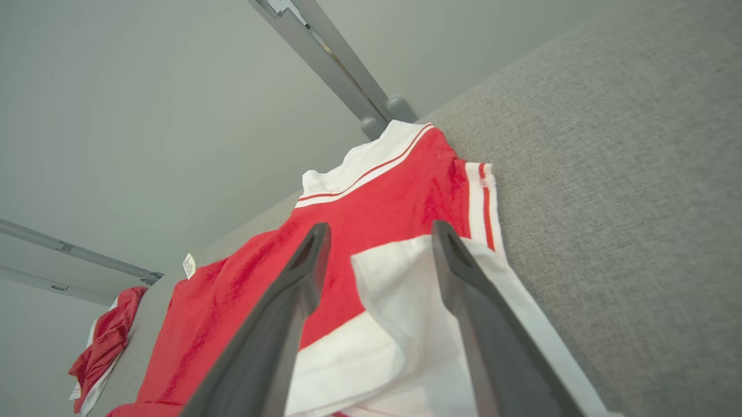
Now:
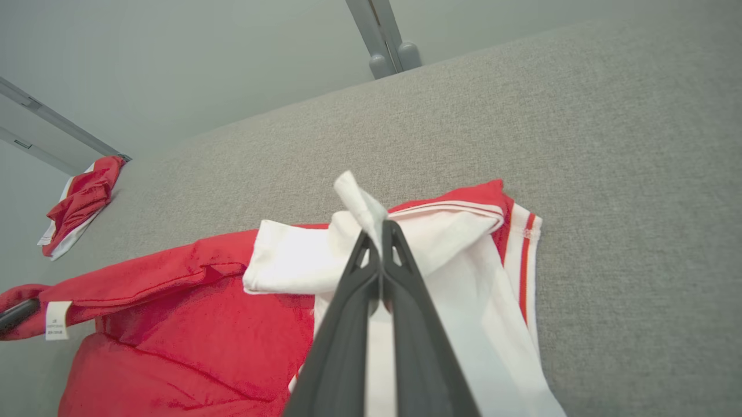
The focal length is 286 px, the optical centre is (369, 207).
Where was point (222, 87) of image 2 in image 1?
[228, 189]
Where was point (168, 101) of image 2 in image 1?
[183, 214]
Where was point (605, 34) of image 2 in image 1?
[628, 27]
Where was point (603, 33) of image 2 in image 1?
[624, 27]
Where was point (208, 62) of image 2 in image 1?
[209, 171]
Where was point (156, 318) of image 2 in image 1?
out of view
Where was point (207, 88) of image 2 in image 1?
[214, 194]
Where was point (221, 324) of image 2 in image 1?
out of view
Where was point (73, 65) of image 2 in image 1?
[91, 204]
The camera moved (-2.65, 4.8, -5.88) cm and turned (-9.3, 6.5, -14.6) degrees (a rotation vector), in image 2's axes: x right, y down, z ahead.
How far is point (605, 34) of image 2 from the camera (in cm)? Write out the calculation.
Same point in image 1: (628, 27)
Lens distortion: too large to triangulate
Depth ≈ 24.6 cm
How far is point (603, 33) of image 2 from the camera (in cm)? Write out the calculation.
Same point in image 1: (624, 27)
Lens distortion: too large to triangulate
Depth ≈ 24.8 cm
